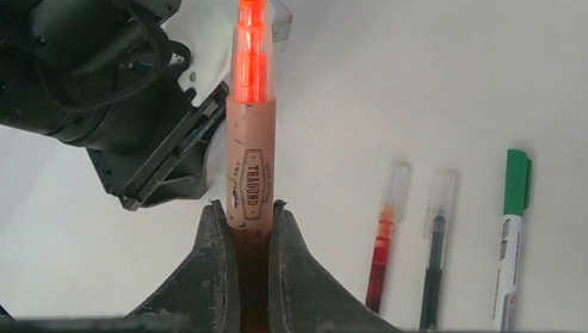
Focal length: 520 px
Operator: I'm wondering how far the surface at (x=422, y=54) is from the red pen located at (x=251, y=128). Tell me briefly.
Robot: The distance is about 29.8 cm.
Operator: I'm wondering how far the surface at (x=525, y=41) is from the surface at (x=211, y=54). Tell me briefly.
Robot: The distance is about 21.6 cm.
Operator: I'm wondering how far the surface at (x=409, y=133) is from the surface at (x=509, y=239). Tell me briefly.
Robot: The distance is about 9.5 cm.
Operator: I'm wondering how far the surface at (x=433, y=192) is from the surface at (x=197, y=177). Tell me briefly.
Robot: The distance is about 16.2 cm.
